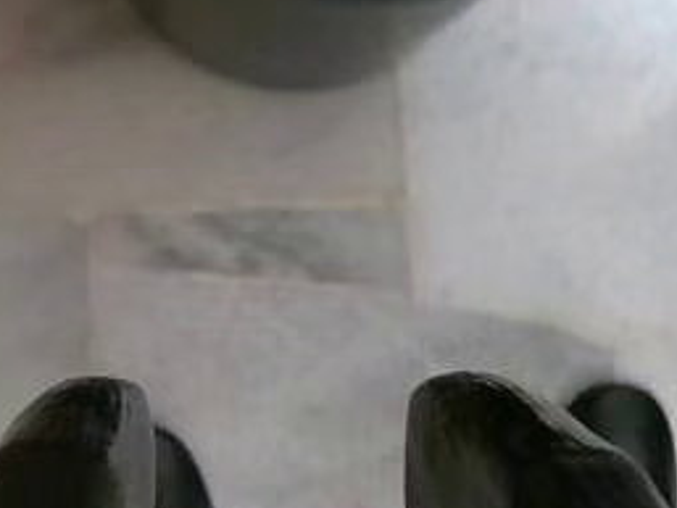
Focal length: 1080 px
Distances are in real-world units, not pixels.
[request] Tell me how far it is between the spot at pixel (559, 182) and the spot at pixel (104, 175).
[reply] ~27.4 cm
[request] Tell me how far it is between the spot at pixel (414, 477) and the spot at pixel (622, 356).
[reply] ~59.2 cm
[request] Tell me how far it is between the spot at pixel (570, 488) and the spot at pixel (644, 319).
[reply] ~62.4 cm
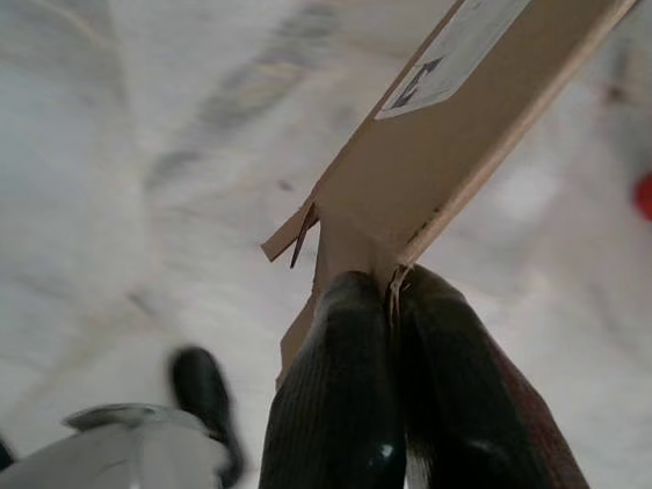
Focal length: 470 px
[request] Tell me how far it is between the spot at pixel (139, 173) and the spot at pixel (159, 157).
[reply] ~3.6 cm
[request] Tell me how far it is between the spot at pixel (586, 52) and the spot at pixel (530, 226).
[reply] ~84.3 cm
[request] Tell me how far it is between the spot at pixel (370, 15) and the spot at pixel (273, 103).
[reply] ~25.4 cm
